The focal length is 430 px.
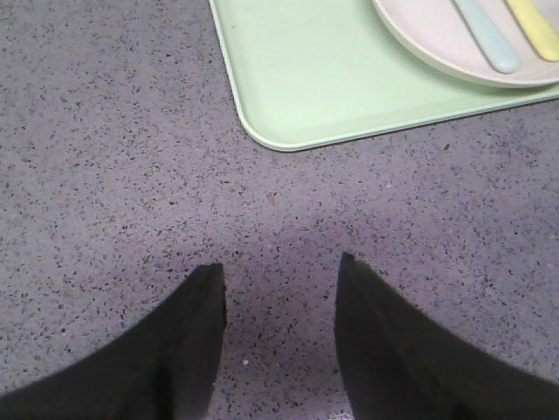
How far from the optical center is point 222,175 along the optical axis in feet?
0.94

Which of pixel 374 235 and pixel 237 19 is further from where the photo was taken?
pixel 237 19

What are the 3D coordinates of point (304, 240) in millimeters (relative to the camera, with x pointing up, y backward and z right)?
(-31, -272, 15)

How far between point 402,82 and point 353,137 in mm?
66

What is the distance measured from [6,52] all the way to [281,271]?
25.4 cm

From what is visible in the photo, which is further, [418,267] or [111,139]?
[111,139]

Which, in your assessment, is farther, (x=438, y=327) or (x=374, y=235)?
(x=374, y=235)

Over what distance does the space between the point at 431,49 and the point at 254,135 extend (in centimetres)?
15.6

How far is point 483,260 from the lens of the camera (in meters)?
0.27

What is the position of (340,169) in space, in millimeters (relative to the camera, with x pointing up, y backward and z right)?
(15, -292, 41)

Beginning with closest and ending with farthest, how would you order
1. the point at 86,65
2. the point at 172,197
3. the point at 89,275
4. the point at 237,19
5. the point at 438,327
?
the point at 438,327
the point at 89,275
the point at 172,197
the point at 86,65
the point at 237,19

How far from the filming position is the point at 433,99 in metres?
0.32

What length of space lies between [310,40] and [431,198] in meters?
0.15

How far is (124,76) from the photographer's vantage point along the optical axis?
0.31 metres

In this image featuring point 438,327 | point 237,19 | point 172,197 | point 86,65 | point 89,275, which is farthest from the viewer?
point 237,19

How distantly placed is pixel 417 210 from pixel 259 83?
143 mm

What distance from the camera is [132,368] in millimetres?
68

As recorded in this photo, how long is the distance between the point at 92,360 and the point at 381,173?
0.808 ft

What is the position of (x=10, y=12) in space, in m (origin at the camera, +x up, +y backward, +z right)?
(0.135, -0.327, -0.205)

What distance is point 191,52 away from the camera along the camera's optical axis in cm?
32.3

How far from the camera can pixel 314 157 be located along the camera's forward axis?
0.29 meters

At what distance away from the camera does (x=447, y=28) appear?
1.107ft

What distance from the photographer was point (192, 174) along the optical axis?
0.934 ft
